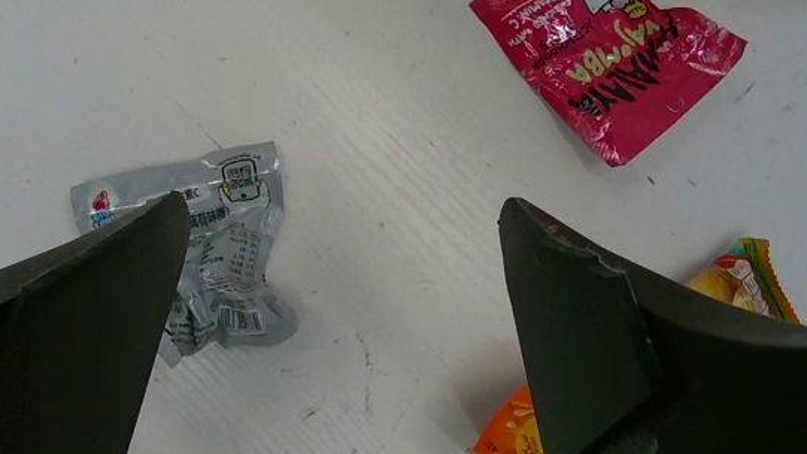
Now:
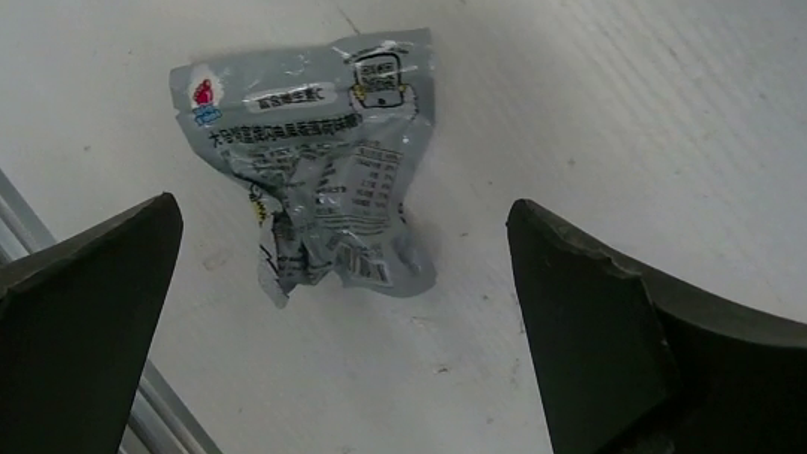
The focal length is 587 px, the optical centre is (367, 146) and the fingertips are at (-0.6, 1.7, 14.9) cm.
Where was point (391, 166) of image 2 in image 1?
[254, 244]
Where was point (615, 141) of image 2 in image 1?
[407, 205]
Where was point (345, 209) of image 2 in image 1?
[224, 273]
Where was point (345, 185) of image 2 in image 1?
[222, 256]
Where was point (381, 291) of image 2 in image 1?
[255, 344]
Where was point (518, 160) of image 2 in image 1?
[345, 228]
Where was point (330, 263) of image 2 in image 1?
[213, 324]
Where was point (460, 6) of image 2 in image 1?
[292, 126]
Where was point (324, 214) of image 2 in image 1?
[208, 278]
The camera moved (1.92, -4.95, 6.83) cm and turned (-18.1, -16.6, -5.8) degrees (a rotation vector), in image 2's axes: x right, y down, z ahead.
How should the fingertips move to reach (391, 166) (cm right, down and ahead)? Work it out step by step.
Match in image 1: (254, 244)
Lens distortion: small
Corrected for the turn = (254, 244) rotated by (18.1, 16.6, 5.8) degrees = (427, 53)
Shift in y = 53 - 166 = -113 px
Pixels from centre = 53 - 146 = -93 px
Depth = (focal length · move down - pixels from centre · move ahead) / shift = (587 · (-4.95) - (-93) · 6.83) / (-113) = (-2905.65 - (-635.19)) / (-113) = -2270.46 / (-113) = 20.1 cm
Right of the camera = (x - centre x) · depth / focal length = (391 - 367) · 20.1 / 587 = 0.8 cm
Down from the camera = (y - centre y) · depth / focal length = (166 - 146) · 20.1 / 587 = 0.7 cm
Offset = (right, down, depth) - fingertips = (0.8, 0.7, 20.1) - (-0.6, 1.7, 14.9) = (1.4, -1.0, 5.2) cm
If I closed now, would that point be between the fingertips? no
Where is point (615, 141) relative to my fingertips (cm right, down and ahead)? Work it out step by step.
Match in image 1: (407, 205)
Lens distortion: small
Corrected for the turn = (407, 205) rotated by (18.1, 16.6, 5.8) degrees = (593, 27)
Shift in y = 27 - 141 = -114 px
Pixels from centre = 27 - 146 = -119 px
Depth = (focal length · move down - pixels from centre · move ahead) / shift = (587 · (-4.95) - (-119) · 6.83) / (-114) = (-2905.65 - (-812.77)) / (-114) = -2092.88 / (-114) = 18.4 cm
Right of the camera = (x - centre x) · depth / focal length = (615 - 367) · 18.4 / 587 = 7.8 cm
Down from the camera = (y - centre y) · depth / focal length = (141 - 146) · 18.4 / 587 = -0.2 cm
Offset = (right, down, depth) - fingertips = (7.8, -0.2, 18.4) - (-0.6, 1.7, 14.9) = (8.4, -1.9, 3.5) cm
If I closed now, would that point be between the fingertips? no
